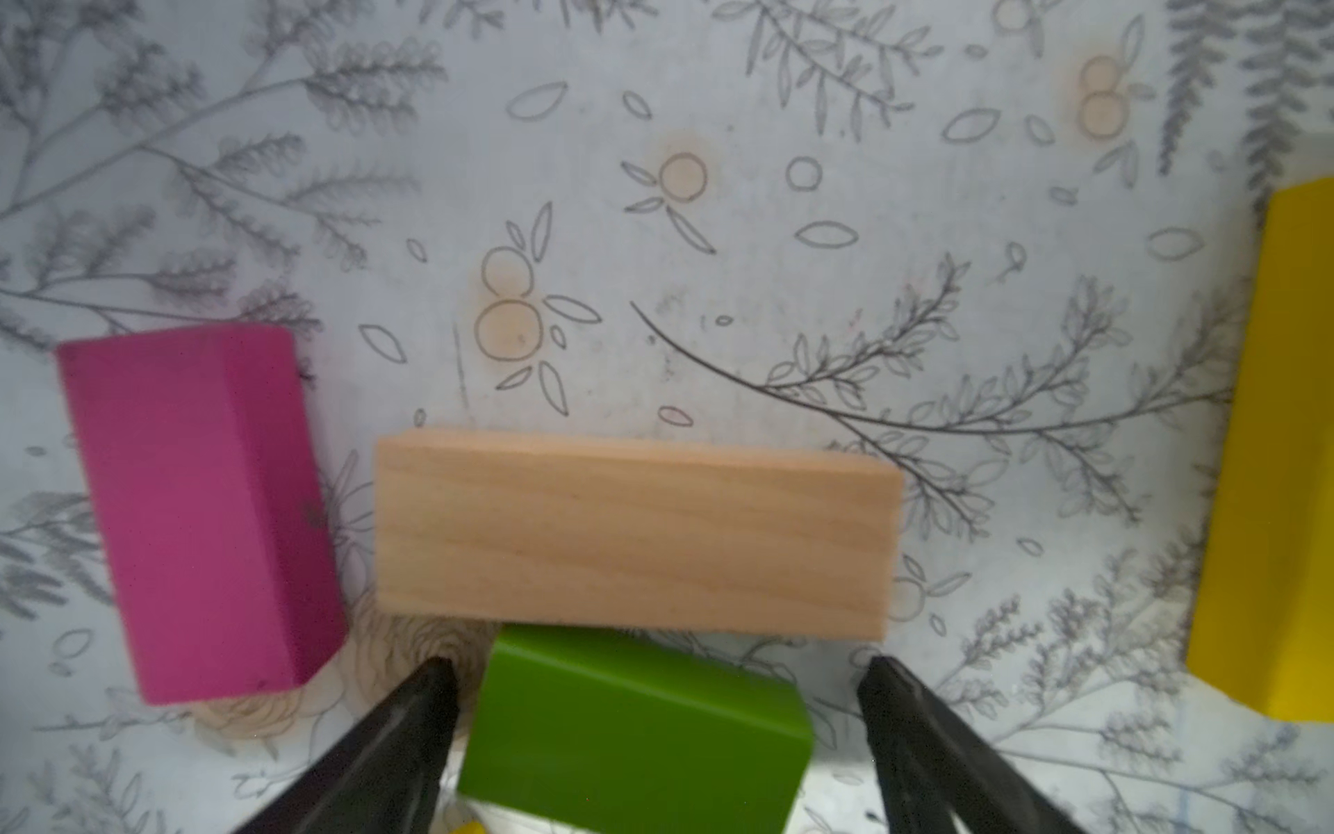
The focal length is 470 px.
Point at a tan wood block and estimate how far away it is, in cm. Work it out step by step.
Position in the image: (635, 534)
Opposite edges: (375, 520), (897, 550)
Apparent size = √((897 - 375)² + (550 - 520)²) = 523 px
True size ≈ 9.0 cm
Distance from the camera = focal length · true size / apparent size = 470 · 9.0 / 523 = 8.1 cm
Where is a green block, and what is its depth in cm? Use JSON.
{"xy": [635, 729], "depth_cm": 8.1}
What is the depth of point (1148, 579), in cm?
9.6
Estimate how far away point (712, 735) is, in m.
0.081
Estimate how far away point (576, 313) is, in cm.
8.9
